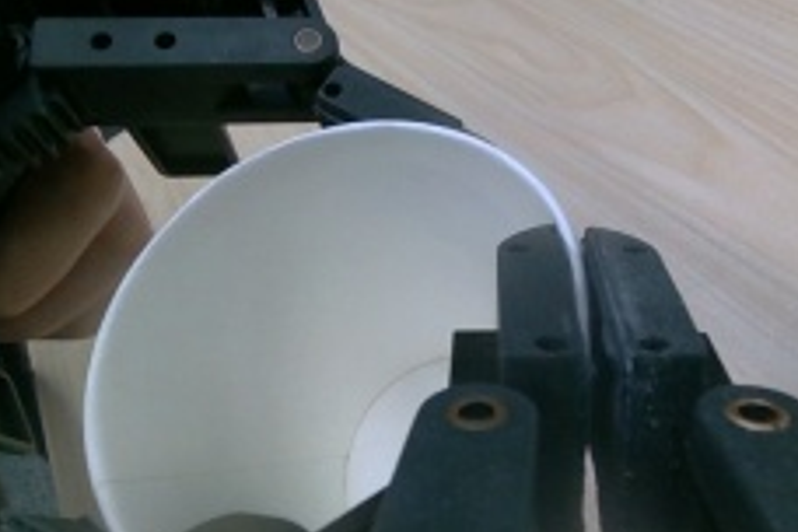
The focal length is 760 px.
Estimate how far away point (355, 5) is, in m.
0.42
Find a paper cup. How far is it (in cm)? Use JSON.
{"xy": [299, 292], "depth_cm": 12.2}
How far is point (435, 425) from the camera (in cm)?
6.6
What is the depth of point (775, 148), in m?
0.27
